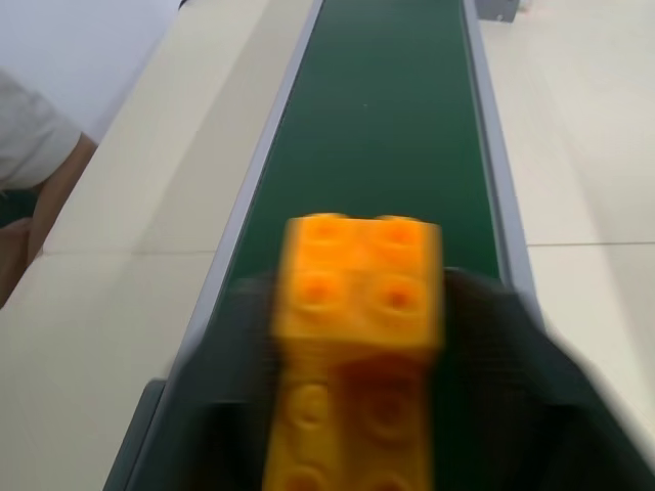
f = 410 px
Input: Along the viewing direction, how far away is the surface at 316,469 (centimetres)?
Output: 7.8
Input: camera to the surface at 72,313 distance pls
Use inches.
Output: 7.9
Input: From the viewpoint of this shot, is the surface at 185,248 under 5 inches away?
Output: nope
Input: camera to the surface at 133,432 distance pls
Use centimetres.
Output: 8.8
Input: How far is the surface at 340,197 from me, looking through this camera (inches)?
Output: 5.2
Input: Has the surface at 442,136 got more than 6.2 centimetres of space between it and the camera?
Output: yep
